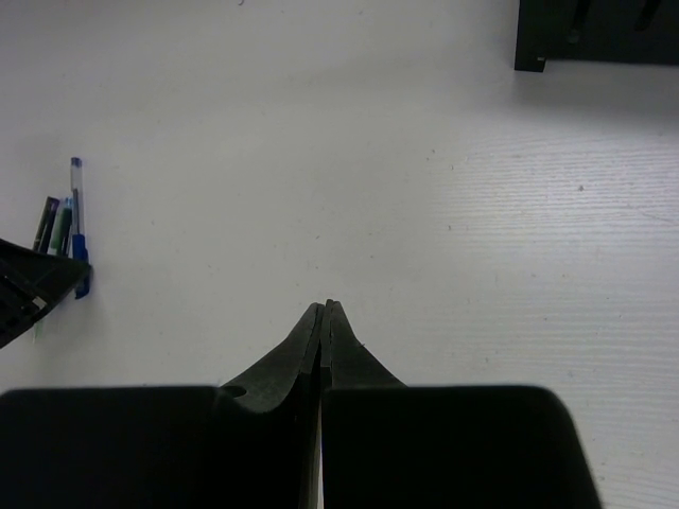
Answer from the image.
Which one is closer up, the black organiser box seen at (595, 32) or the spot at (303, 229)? The black organiser box seen at (595, 32)
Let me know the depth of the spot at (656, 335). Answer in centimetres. 24.8 cm
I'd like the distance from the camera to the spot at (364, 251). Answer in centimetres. 31.7 cm
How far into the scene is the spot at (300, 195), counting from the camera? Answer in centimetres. 34.1 cm
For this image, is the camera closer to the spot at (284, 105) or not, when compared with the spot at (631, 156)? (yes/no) No
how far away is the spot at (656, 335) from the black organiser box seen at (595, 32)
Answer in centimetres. 18.1 cm
